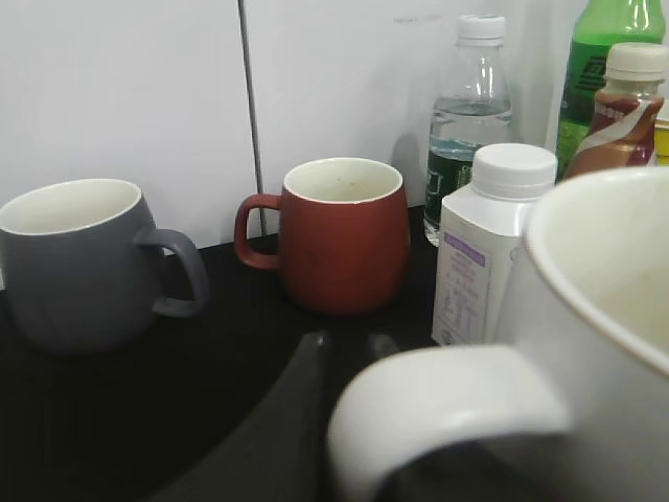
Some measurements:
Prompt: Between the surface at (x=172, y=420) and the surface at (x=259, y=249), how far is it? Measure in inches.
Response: 6.8

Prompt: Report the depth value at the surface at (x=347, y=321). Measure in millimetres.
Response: 324

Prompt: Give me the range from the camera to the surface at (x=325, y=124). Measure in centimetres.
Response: 41.8

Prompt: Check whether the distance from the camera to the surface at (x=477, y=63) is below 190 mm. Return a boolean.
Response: False

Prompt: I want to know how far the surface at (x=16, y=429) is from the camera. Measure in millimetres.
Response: 255

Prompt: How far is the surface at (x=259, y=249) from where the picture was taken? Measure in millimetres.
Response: 409

